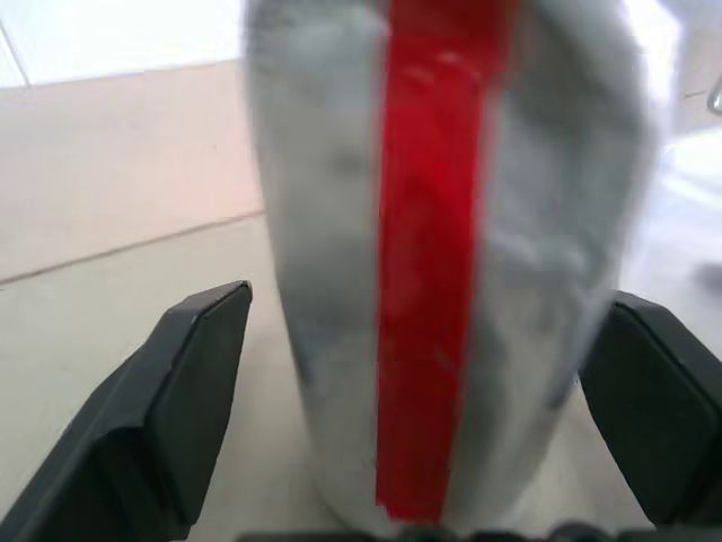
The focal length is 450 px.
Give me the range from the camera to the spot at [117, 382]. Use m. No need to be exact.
It's roughly 0.06 m from the lens.
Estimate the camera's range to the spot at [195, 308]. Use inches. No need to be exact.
Close to 3 in.
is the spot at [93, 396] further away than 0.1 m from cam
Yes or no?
no
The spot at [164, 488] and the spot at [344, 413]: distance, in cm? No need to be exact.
approx 3 cm
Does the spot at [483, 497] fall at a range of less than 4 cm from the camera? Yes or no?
no
